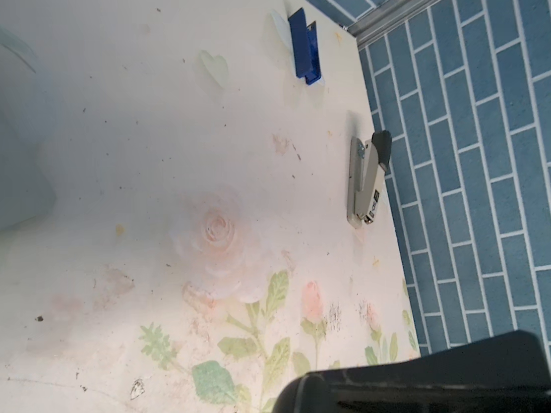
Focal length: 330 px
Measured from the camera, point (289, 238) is 15.4in away.
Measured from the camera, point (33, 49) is 9.8in away.
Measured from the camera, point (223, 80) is 14.6in away.
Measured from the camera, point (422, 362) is 3.7in away.
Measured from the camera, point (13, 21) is 9.6in away.
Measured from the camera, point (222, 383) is 10.9in away.
